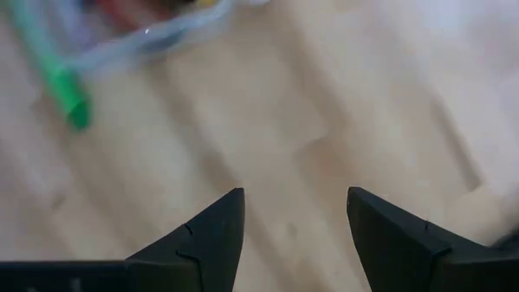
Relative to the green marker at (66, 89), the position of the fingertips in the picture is lower.
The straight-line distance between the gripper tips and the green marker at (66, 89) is 7.8 inches.
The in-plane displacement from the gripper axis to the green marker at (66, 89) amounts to 6.4 inches to the left and 1.2 inches up.
